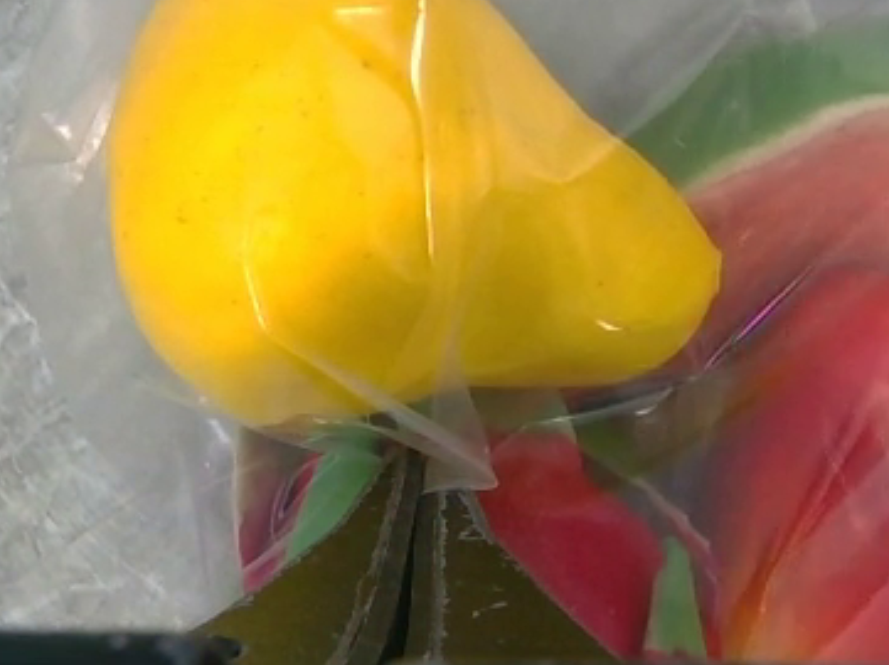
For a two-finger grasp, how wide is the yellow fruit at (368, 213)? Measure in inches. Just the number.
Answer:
2.8
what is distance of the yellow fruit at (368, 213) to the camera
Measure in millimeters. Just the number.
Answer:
121
